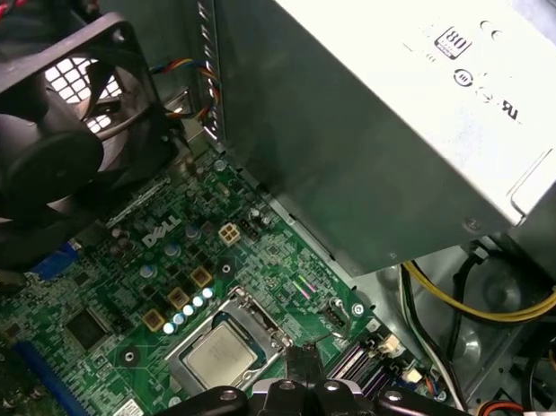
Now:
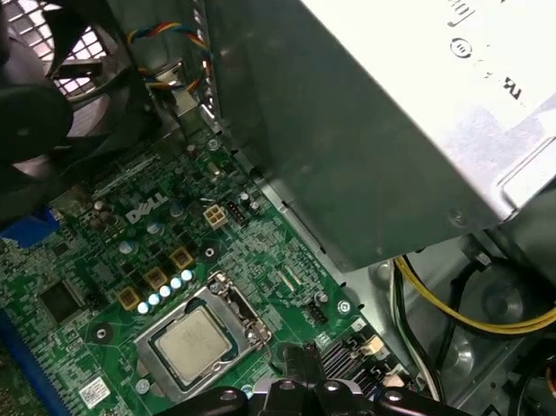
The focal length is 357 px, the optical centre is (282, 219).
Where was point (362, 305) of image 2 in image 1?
[373, 306]
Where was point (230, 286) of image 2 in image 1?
[249, 299]
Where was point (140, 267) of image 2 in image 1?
[161, 289]
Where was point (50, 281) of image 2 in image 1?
[74, 310]
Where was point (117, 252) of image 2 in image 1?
[137, 276]
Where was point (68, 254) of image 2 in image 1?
[89, 282]
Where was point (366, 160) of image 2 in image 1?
[382, 177]
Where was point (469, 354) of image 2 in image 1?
[476, 343]
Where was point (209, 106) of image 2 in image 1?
[212, 128]
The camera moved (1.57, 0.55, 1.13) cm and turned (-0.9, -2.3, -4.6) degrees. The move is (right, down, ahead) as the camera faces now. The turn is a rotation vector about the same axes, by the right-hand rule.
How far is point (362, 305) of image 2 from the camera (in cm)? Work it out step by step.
Match in image 1: (373, 306)
Lens distortion: small
Corrected for the turn = (373, 306) rotated by (0.9, 2.3, 4.6) degrees = (381, 309)
Disparity in x = 381 - 362 = 19 px
Pixels from centre = 381 - 282 = 99 px
Depth = (focal length * move right - pixels from centre * move ahead) / disparity = (357 * 1.57 - 99 * 1.13) / 19 = (560.49 - 111.87) / 19 = 448.62 / 19 = 23.6 cm
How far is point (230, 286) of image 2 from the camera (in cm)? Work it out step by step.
Match in image 1: (249, 299)
Lens distortion: small
Corrected for the turn = (249, 299) rotated by (0.9, 2.3, 4.6) degrees = (257, 291)
Disparity in x = 257 - 230 = 27 px
Pixels from centre = 257 - 282 = -25 px
Depth = (focal length * move right - pixels from centre * move ahead) / disparity = (357 * 1.57 - (-25) * 1.13) / 27 = (560.49 - (-28.25)) / 27 = 588.74 / 27 = 21.8 cm
